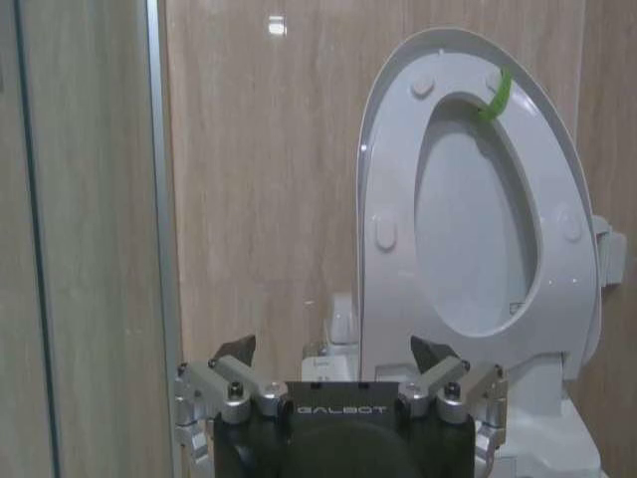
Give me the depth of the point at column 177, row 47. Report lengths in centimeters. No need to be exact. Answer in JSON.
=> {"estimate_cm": 79}
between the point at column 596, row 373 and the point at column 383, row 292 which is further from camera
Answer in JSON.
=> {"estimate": "point at column 596, row 373"}
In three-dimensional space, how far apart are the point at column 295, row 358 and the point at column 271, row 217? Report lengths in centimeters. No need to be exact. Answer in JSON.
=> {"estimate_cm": 29}
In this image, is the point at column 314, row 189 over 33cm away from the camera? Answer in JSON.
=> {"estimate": true}
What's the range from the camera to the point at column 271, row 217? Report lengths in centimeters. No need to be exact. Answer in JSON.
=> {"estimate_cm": 82}
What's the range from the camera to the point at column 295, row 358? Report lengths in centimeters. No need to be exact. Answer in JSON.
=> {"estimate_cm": 87}
